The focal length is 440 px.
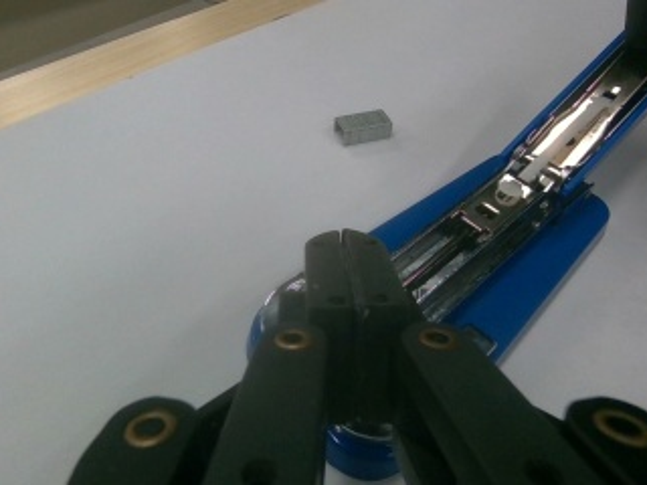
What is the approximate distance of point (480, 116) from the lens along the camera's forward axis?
0.723 feet

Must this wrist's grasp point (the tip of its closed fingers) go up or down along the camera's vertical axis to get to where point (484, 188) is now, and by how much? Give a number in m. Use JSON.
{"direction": "up", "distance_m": 0.024}

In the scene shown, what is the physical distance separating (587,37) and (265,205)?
0.799ft

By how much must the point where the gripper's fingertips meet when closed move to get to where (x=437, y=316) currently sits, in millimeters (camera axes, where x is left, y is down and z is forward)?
(-22, 9, -15)

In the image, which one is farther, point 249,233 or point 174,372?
point 249,233

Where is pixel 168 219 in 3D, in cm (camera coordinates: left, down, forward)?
(6.0, -0.9, 16.8)

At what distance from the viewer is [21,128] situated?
204 mm

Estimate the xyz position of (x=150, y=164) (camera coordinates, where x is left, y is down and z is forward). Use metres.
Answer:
(0.076, -0.034, 0.189)

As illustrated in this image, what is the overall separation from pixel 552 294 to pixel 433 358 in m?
0.10

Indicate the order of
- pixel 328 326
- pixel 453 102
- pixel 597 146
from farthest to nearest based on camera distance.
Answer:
pixel 453 102
pixel 597 146
pixel 328 326

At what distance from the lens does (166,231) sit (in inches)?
6.44

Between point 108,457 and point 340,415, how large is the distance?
4.3 centimetres

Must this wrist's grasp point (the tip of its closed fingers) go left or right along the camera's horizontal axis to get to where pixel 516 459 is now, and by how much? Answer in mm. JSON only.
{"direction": "right", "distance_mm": 18}

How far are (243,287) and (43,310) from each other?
0.217 ft

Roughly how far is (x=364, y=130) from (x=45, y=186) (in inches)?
5.52

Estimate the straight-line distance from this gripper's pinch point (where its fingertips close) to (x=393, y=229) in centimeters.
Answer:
4.4

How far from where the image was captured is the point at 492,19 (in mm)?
298

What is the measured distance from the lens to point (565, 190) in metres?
0.15

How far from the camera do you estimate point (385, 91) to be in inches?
9.20

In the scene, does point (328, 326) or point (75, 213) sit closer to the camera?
point (328, 326)

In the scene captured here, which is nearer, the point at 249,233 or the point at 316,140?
the point at 249,233

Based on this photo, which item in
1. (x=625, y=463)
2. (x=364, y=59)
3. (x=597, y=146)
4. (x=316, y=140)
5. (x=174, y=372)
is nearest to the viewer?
(x=625, y=463)

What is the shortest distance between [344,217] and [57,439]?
11.7cm

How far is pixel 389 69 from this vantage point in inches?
9.85

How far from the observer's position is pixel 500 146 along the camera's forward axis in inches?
8.04

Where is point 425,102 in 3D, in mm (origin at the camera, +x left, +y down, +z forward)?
(-52, -72, 228)

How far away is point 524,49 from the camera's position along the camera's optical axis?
0.27 meters
